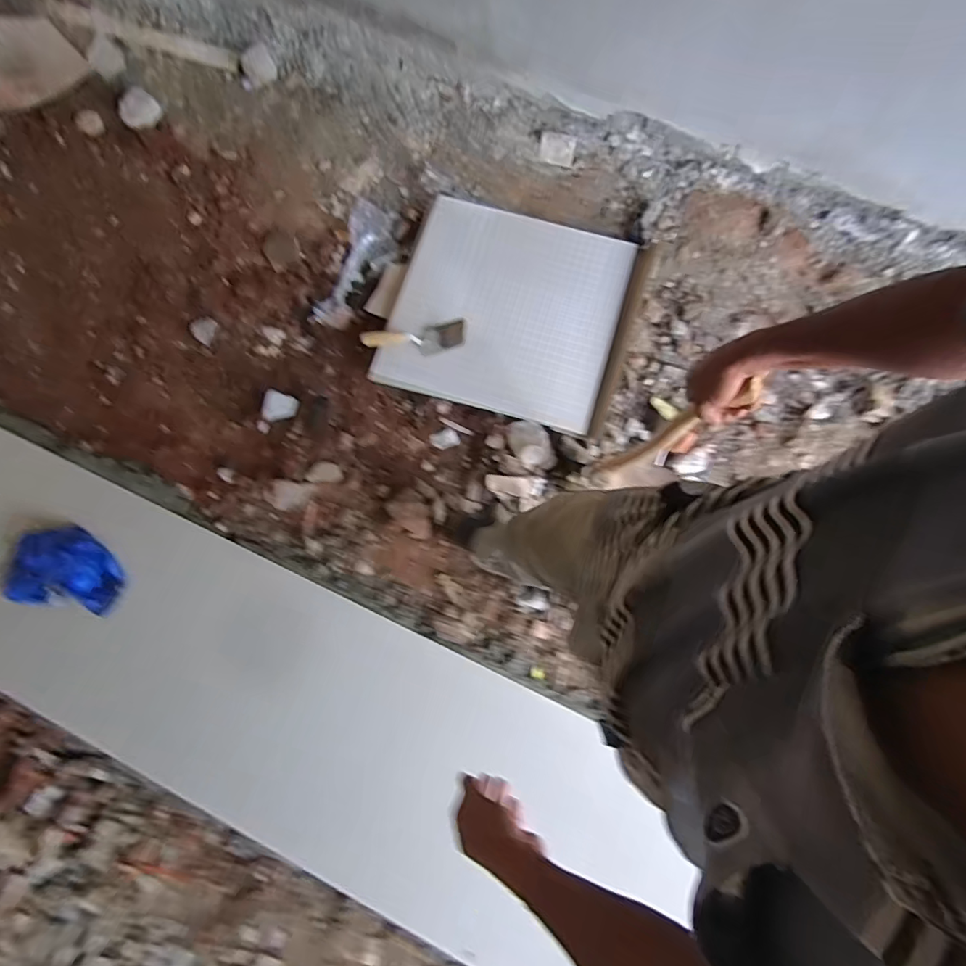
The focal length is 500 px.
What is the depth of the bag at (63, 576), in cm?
132.4
